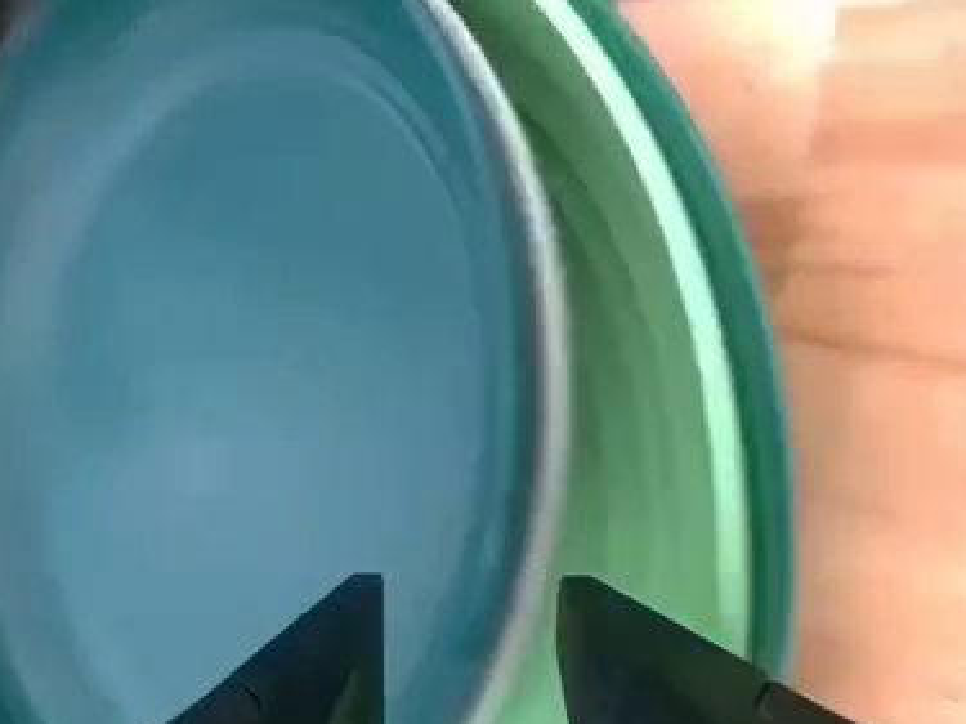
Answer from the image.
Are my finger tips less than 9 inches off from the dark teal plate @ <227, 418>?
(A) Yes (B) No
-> A
